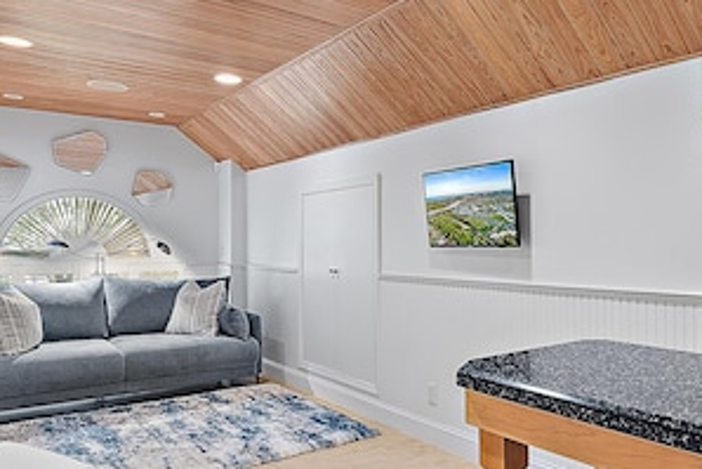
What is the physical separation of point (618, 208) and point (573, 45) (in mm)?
778

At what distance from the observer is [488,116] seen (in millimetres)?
3782

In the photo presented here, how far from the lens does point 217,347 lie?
5.68m

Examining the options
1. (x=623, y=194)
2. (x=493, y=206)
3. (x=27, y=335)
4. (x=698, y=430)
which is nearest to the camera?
(x=698, y=430)

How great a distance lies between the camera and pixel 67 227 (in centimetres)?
644

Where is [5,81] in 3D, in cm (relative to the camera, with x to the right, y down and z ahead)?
(-240, -108, 522)

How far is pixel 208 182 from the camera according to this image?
7.12 m

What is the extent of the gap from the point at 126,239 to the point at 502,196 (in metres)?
4.24

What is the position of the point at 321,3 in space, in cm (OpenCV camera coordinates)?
(-12, -112, 338)

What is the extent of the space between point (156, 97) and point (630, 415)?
5164 mm

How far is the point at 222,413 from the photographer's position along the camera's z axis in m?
4.97

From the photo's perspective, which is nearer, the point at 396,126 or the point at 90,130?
the point at 396,126

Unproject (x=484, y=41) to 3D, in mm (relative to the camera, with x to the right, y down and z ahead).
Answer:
(671, -947, 3271)

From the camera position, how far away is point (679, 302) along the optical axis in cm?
274

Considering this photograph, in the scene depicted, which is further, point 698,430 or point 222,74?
point 222,74

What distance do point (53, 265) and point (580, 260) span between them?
4.90 meters

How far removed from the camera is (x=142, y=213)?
675cm

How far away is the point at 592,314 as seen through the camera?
315 cm

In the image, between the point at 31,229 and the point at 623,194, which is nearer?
the point at 623,194

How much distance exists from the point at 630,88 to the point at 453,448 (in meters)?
2.29

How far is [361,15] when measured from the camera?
3519 mm

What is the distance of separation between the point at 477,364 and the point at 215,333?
4.77m

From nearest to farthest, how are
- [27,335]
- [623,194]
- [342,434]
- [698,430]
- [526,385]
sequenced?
[698,430] < [526,385] < [623,194] < [342,434] < [27,335]
